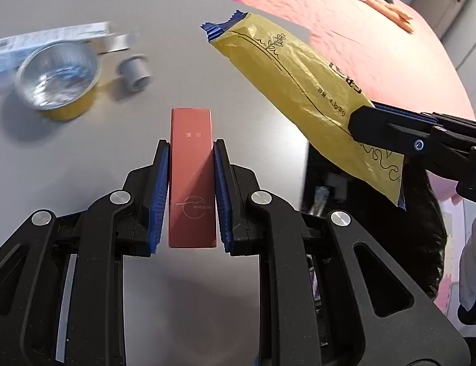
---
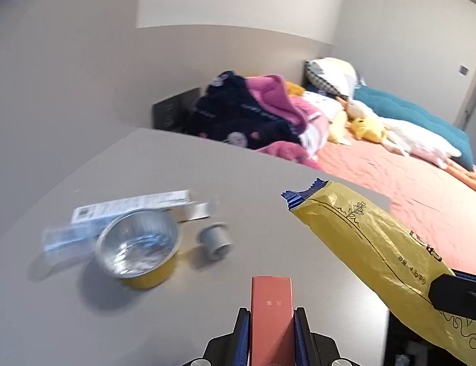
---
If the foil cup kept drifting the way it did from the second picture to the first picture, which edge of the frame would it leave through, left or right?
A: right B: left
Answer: B
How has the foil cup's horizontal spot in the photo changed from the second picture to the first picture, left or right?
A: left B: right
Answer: A
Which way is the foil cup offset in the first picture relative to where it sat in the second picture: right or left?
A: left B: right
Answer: A
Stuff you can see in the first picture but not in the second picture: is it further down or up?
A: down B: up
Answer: A
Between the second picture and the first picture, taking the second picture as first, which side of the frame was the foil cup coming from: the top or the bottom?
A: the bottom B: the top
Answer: A
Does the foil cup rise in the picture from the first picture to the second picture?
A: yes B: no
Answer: B
